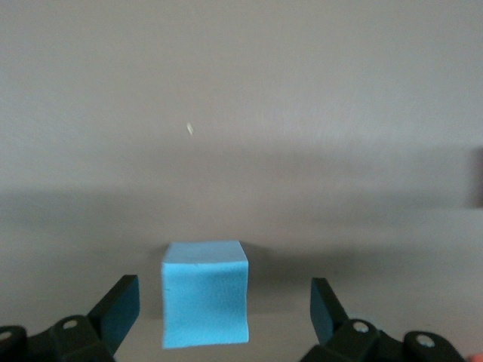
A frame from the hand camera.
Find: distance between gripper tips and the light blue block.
about 3.1 cm
